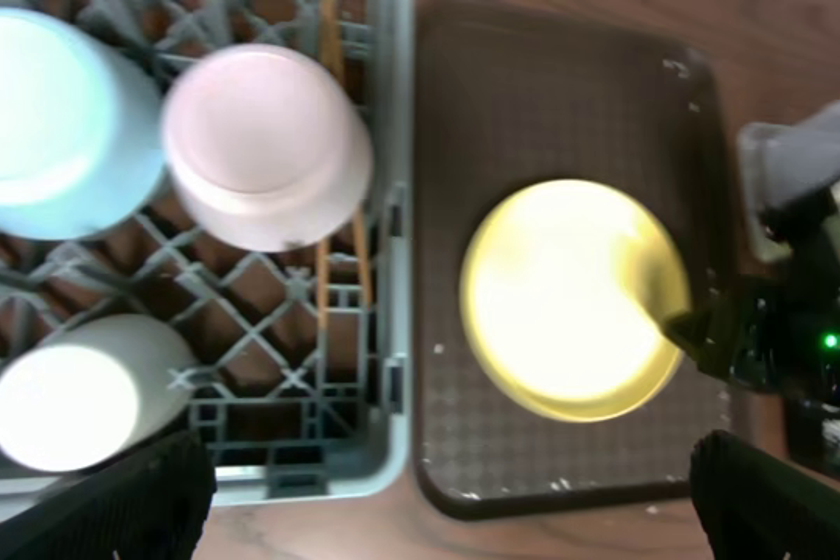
Prompt: How far forward until the jaws are level with the cup at <84, 397>? Reply in plain English.
Response: Something like 4.2 inches.

Prompt: Figure out whether the cup at <84, 397> lies left or right of the hand. Reply in plain English.
Response: Left, as far as I can tell.

